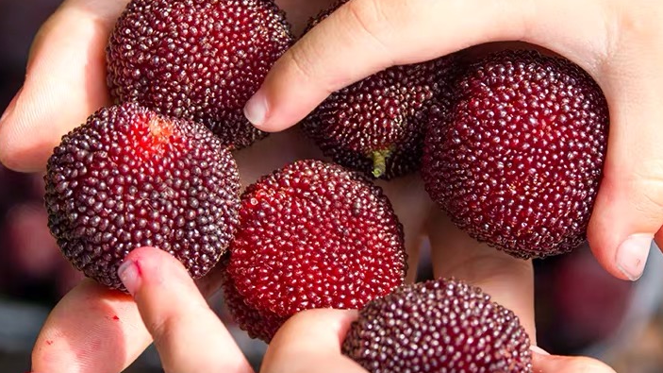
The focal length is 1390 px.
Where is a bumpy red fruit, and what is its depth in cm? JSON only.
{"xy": [518, 151], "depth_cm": 19.6}
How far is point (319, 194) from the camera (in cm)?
20.2
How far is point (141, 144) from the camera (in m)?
0.191
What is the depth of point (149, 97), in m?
0.205
